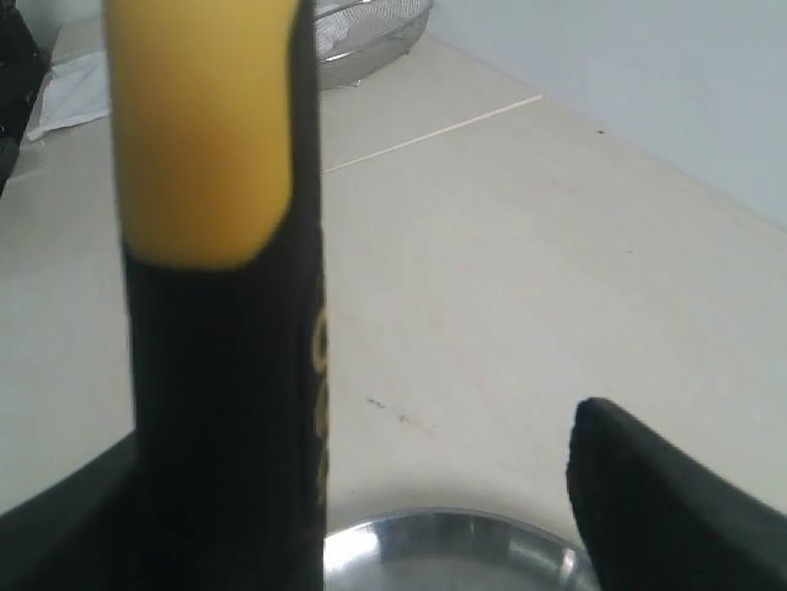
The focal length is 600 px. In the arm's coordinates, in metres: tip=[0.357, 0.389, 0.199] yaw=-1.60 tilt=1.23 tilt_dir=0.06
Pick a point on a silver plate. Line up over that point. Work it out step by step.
Silver plate: at (435, 548)
Going straight down, the gripper lands: below the picture
Offset right in the picture ≈ -0.028 m
Offset up in the picture ≈ 0.090 m
Picture right, in the arm's axes = (cos(yaw), sin(yaw)) = (cos(-1.60), sin(-1.60)) = (-0.029, -1.000)
Picture up, in the arm's axes = (-sin(yaw), cos(yaw)) = (1.000, -0.029)
Move = offset right × picture right + offset up × picture up = -0.028 × (-0.029, -1.000) + 0.090 × (1.000, -0.029) = (0.091, 0.025) m
Target = tip + move = (0.357, 0.389) + (0.091, 0.025) = (0.448, 0.414) m
Length of the move = √(0.091² + 0.025²) = 0.094 m
Lined up to begin with (within 0.02 m)? 0.094 ≥ 0.02, so no
